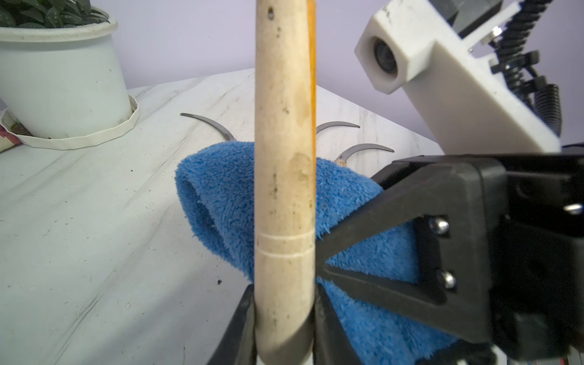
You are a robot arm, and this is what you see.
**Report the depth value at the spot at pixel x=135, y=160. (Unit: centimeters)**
30.7

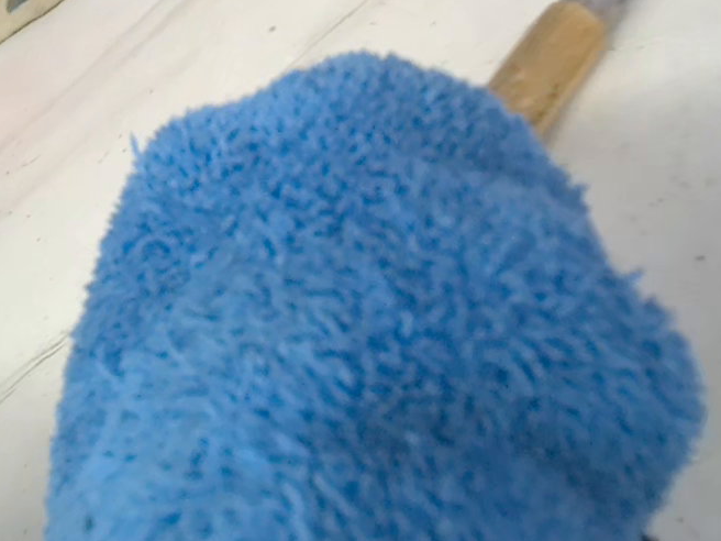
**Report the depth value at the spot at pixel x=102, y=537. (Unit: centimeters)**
6.0

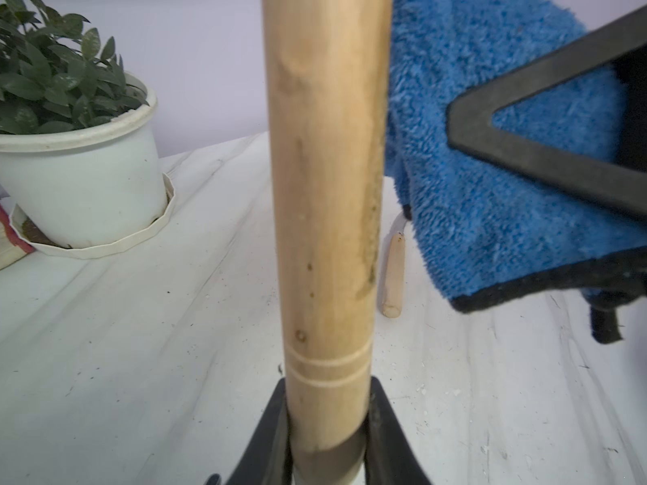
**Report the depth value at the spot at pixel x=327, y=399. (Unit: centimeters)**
6.2

